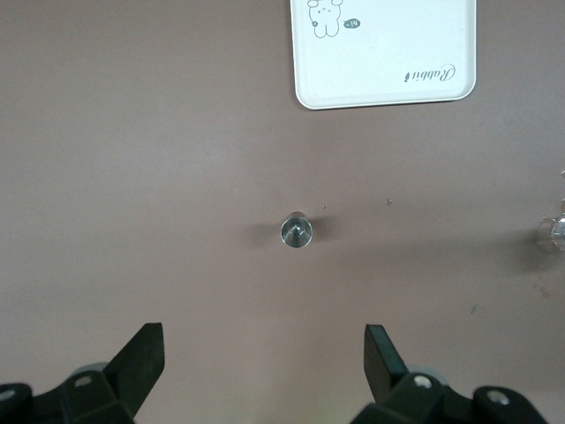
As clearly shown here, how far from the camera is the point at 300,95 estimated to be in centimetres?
59.8

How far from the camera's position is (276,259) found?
2.095 feet

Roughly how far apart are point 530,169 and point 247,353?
2.036ft

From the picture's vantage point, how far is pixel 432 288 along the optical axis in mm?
635

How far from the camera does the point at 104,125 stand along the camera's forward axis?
618 mm

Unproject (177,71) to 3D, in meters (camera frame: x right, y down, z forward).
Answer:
(-0.192, -0.255, 0.602)

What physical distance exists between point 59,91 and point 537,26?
838mm

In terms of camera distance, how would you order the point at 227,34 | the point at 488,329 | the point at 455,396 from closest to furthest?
the point at 455,396 < the point at 227,34 < the point at 488,329

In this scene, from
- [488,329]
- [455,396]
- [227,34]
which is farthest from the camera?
[488,329]

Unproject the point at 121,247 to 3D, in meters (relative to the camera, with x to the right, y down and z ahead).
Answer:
(-0.310, 0.060, 0.645)

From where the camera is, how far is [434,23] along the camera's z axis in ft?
1.89

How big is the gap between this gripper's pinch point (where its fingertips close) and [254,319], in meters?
0.51

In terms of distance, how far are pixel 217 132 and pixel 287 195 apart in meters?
0.17

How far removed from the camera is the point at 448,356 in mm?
650

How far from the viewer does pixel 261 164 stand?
0.62 m

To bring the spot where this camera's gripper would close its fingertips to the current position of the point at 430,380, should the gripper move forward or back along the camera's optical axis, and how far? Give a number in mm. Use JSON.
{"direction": "back", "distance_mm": 62}

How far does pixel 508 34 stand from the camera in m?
0.58

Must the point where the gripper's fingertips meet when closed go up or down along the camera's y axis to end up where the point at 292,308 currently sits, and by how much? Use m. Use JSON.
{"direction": "down", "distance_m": 0.114}

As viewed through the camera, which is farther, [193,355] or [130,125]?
[193,355]

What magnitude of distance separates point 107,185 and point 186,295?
0.25 m

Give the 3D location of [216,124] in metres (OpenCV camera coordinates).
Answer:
(-0.123, -0.164, 0.611)

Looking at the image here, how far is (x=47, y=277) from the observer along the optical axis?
657 millimetres

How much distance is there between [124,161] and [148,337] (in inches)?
22.12

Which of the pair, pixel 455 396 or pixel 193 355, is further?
pixel 193 355

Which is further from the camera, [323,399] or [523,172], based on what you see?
[323,399]

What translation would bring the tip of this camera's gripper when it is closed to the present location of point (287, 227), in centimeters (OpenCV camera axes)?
(1.3, -4.4, 36.0)

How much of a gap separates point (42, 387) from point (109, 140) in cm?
51.7
